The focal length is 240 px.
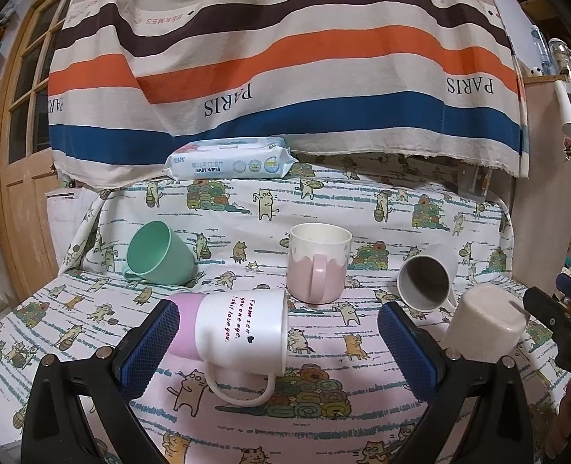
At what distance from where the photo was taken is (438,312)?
278 millimetres

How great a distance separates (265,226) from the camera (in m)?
0.38

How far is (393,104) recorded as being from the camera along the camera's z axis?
32.9 centimetres

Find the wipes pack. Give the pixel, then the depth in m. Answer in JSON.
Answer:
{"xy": [230, 164], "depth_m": 0.349}

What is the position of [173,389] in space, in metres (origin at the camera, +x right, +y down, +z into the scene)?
(-0.095, 0.137, 0.155)

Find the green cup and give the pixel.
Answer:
(159,259)

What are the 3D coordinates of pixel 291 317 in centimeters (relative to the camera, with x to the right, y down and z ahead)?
(0.8, 10.5, 27.8)

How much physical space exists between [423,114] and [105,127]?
0.54 metres

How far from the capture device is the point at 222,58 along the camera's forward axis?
0.35 meters

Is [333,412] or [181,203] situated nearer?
[333,412]

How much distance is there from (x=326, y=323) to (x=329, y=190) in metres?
0.20

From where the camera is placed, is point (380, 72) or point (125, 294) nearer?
point (125, 294)

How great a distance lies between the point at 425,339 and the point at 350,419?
0.13 m

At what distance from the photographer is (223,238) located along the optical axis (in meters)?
0.38

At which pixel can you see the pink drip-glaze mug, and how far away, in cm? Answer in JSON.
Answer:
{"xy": [318, 267], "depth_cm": 26.8}

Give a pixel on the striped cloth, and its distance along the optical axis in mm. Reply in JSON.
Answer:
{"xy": [278, 73], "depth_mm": 361}

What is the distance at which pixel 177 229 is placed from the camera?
0.38 m

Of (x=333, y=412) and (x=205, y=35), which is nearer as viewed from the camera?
(x=333, y=412)

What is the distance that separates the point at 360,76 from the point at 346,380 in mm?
445

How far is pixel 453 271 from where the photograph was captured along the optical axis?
11.04 inches

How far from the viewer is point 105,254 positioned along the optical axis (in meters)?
0.35
